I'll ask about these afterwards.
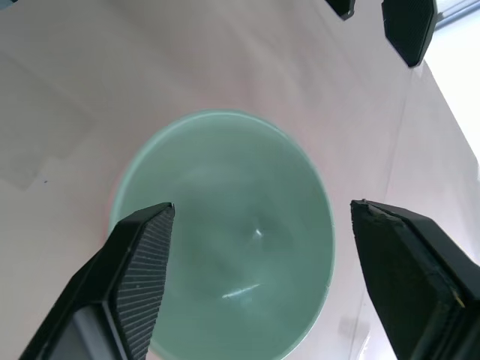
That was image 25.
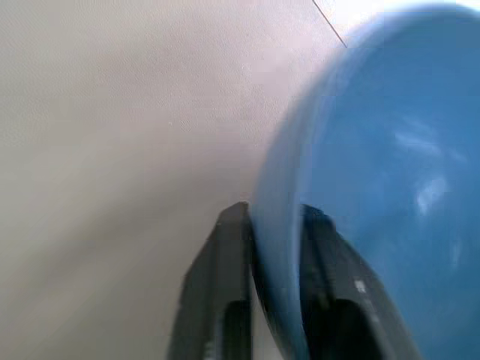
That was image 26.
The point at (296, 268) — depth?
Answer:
about 6.4cm
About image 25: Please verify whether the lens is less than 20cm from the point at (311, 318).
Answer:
yes
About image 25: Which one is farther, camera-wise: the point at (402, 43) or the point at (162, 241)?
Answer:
the point at (402, 43)
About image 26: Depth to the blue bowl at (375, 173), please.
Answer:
about 13.1cm
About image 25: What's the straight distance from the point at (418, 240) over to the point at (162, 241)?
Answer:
about 6.7cm
